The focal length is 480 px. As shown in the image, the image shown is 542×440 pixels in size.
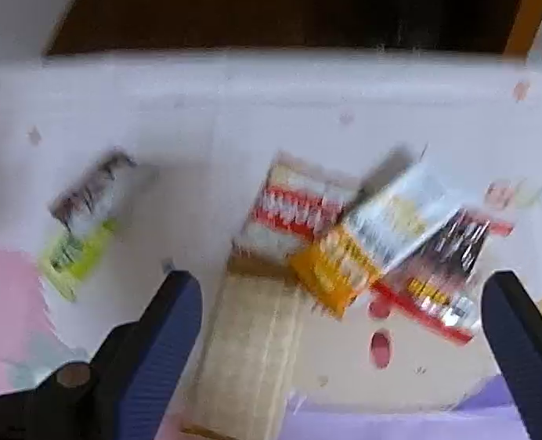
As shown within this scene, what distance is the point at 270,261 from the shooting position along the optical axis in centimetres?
32.3

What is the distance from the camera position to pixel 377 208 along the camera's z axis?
294 mm

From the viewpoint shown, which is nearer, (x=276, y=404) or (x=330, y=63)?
(x=276, y=404)

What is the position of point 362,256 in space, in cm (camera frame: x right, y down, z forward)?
(5.5, 2.3, 29.1)

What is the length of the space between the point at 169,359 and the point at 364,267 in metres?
0.205

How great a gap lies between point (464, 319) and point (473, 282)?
26mm

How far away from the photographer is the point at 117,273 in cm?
34.5

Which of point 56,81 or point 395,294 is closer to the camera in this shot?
point 395,294

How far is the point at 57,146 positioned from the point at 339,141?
0.250 m

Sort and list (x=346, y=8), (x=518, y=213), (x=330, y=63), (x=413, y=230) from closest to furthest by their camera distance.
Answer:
(x=413, y=230), (x=518, y=213), (x=330, y=63), (x=346, y=8)

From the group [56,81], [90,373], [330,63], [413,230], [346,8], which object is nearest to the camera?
[90,373]

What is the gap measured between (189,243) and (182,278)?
0.237 m

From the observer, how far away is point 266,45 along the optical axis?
1.282 meters

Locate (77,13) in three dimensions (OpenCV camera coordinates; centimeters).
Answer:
(-65.8, -64.5, 138.2)

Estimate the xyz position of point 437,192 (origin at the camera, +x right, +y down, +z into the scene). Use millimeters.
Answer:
(103, -16, 285)

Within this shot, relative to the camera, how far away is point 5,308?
347 mm

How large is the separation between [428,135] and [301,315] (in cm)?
16.8

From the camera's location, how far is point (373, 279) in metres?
0.286

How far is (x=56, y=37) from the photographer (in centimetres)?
133.3

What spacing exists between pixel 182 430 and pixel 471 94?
339 mm

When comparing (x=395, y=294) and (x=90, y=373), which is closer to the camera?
(x=90, y=373)

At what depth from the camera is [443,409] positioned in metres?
0.275

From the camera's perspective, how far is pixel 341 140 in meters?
0.361
